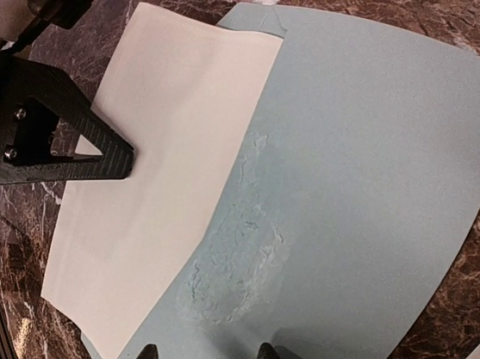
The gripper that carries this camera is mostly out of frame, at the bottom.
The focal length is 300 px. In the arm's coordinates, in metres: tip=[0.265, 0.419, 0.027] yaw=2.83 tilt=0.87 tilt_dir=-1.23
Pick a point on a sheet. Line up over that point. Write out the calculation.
Sheet: at (181, 88)
Where the gripper would land: (228, 348)
Error right in the image ~ -0.019 m
Error up in the image ~ 0.114 m
Image right, in the arm's axes = (cos(yaw), sin(yaw)) = (cos(2.83), sin(2.83)) = (-0.952, 0.307)
Image up, in the arm's axes = (-sin(yaw), cos(yaw)) = (-0.307, -0.952)
Move = error right * image right + error up * image up = -0.019 * (-0.952, 0.307) + 0.114 * (-0.307, -0.952) = (-0.017, -0.114) m
Goal = tip + move = (0.265, 0.419) + (-0.017, -0.114) = (0.248, 0.305) m
Length of the move = sqrt((-0.017)**2 + (-0.114)**2) = 0.115 m
Already lined up (within 0.02 m)? 0.115 >= 0.02, so no
